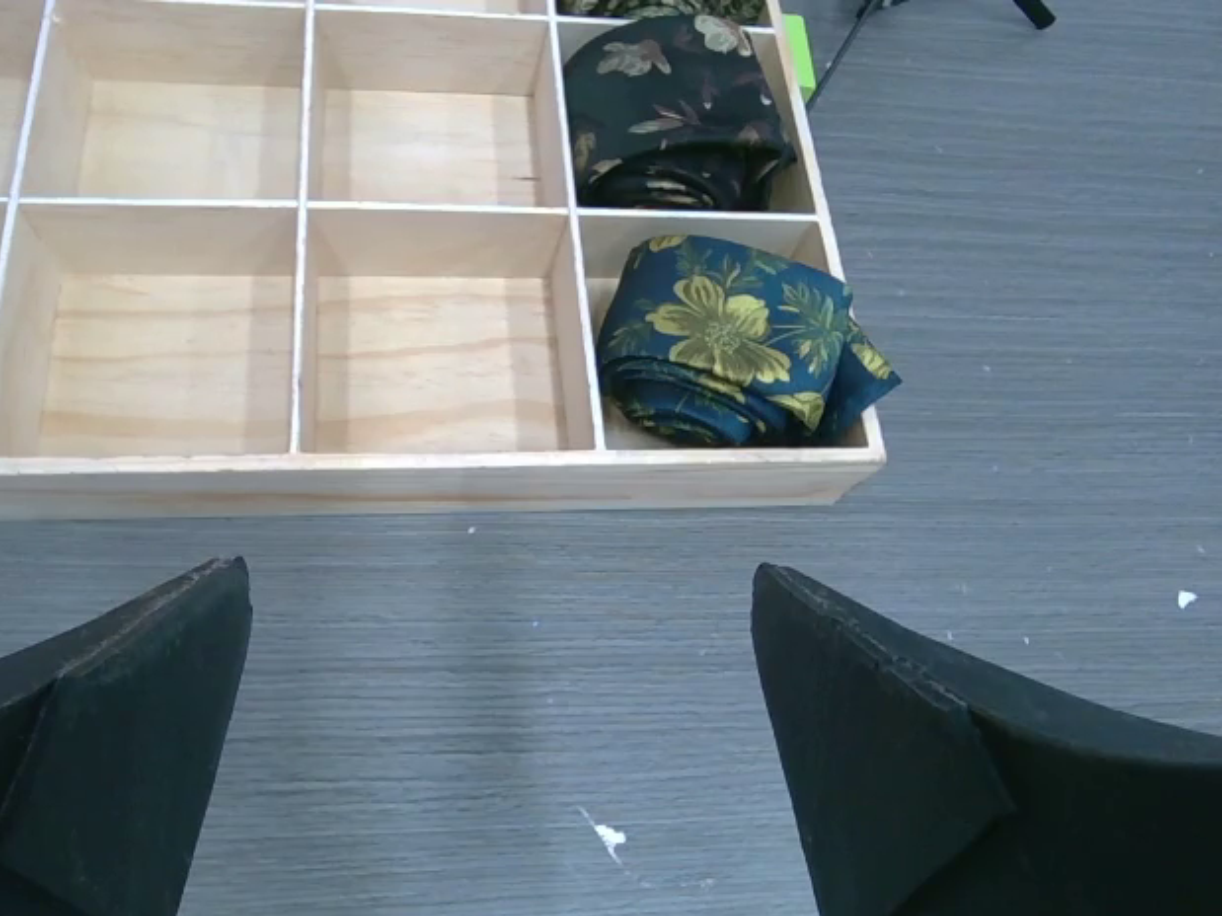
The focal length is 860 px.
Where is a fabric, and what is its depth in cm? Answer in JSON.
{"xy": [678, 133], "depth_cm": 34.4}
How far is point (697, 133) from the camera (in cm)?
34.5
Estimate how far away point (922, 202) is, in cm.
43.7
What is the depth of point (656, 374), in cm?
32.2
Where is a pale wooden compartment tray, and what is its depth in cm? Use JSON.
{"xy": [139, 257], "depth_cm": 35.8}
